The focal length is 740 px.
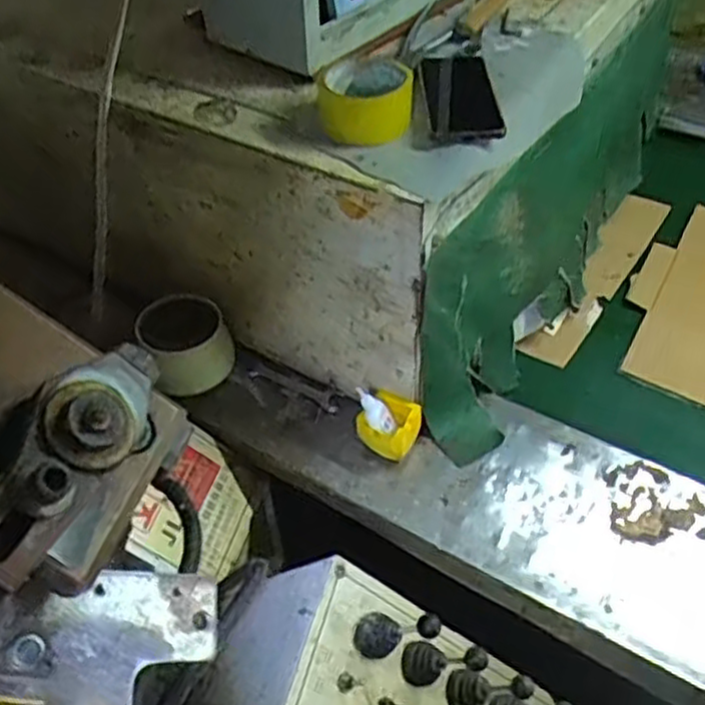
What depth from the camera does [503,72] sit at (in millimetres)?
851

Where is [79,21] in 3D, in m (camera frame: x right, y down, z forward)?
(-0.429, -0.520, 1.171)

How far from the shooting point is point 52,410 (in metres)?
0.32

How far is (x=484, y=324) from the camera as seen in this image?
3.164ft

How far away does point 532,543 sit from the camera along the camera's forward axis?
82.7cm

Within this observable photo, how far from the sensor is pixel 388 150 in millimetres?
737

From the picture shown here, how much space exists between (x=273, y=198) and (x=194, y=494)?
0.38 m

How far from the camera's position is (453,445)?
3.023 feet

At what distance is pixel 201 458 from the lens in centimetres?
94.3

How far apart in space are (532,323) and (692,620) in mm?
436

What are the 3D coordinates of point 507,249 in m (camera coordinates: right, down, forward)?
(0.185, -0.123, 0.890)

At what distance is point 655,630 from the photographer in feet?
2.49

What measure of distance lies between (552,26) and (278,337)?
527mm

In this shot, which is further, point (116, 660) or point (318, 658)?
point (318, 658)

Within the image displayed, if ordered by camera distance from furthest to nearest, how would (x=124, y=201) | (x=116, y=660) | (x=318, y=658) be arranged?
1. (x=124, y=201)
2. (x=318, y=658)
3. (x=116, y=660)

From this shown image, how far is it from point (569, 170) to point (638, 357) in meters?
0.31

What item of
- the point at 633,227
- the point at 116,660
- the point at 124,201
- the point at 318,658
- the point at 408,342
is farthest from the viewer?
the point at 633,227

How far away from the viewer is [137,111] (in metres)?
0.83

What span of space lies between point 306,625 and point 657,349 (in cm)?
74.6

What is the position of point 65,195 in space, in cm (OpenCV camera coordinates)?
(-40.4, -22.1, 105.0)

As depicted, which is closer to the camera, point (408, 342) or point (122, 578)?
point (122, 578)

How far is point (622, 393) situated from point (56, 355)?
0.84m

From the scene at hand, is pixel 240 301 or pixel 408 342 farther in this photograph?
pixel 240 301
